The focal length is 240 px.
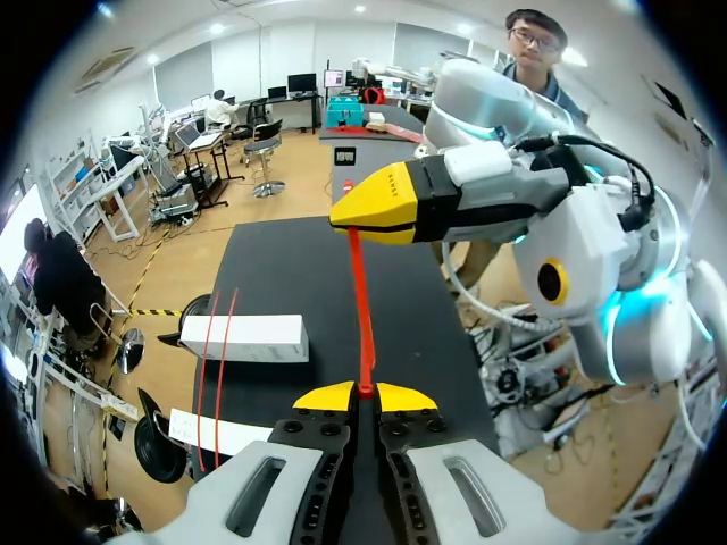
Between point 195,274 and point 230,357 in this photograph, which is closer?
point 230,357

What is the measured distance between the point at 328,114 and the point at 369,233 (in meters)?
1.870

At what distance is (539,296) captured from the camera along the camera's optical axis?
0.125 m

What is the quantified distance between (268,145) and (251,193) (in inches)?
27.31

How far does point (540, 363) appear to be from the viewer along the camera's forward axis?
3.215ft

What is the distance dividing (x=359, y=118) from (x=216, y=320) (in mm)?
1718

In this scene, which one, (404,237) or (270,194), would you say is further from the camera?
(270,194)

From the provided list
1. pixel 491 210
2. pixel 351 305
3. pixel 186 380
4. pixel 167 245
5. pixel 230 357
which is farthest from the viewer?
pixel 167 245

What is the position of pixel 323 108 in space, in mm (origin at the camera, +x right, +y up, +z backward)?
(-873, 3293, -3678)

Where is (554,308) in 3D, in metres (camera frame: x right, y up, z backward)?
(0.110, -0.016, -0.111)

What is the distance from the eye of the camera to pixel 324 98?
346.8 centimetres

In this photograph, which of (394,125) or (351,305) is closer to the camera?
(351,305)

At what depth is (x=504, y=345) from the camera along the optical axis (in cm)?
108.2

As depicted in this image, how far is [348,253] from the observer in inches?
28.85

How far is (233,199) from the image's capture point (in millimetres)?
2272

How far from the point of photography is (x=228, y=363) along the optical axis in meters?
0.477

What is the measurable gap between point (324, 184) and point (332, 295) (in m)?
2.255

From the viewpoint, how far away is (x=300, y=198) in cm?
233.4

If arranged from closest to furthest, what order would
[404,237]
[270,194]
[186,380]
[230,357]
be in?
[404,237] → [230,357] → [186,380] → [270,194]

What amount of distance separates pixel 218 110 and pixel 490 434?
5123mm

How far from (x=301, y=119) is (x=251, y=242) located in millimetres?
4399

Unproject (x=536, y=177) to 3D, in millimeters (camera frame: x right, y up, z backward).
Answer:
(83, 51, -89)

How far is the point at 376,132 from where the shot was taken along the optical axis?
1.573 metres
